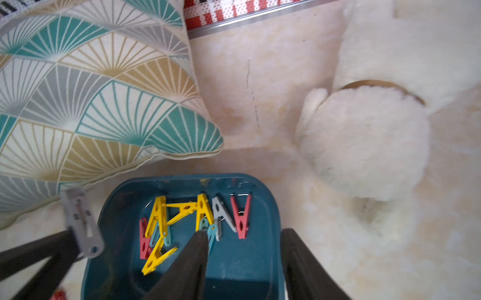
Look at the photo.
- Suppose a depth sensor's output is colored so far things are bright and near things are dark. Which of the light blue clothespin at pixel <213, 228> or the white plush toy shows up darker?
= the white plush toy
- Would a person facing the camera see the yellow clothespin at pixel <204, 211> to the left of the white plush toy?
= no
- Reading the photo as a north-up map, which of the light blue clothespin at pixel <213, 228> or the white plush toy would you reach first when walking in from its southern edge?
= the light blue clothespin
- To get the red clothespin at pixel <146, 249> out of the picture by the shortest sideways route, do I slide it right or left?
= left
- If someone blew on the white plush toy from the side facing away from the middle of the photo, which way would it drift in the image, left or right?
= left
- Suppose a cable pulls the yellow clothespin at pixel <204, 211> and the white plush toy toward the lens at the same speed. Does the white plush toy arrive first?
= yes
